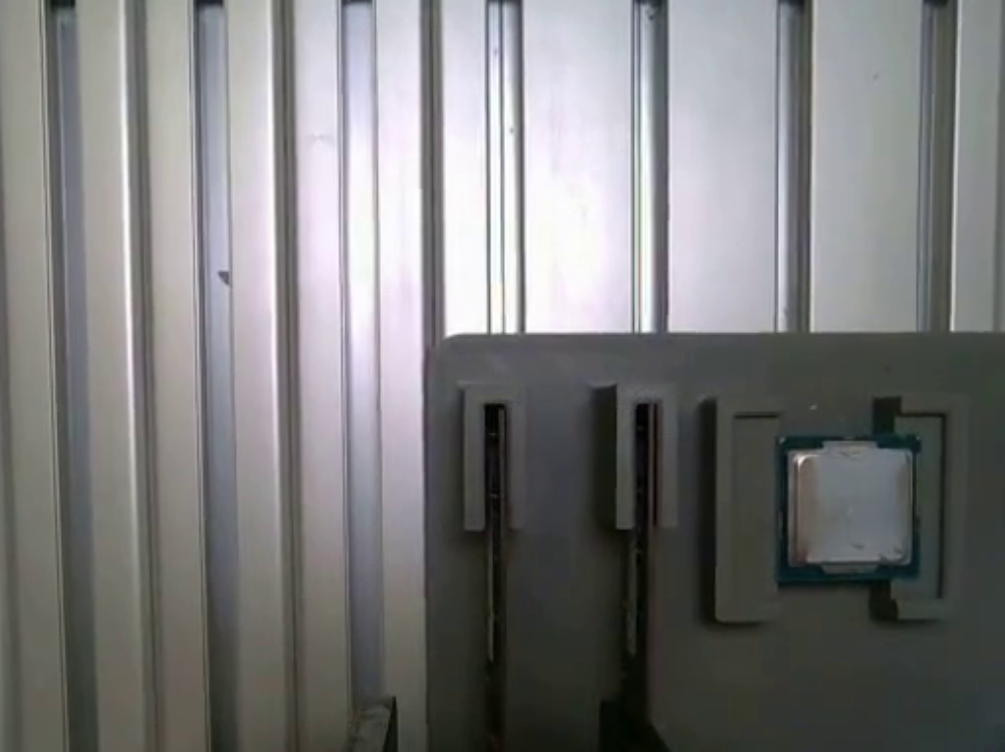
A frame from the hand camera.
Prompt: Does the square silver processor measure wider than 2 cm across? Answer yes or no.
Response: Yes.

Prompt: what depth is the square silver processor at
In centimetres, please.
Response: 19.6

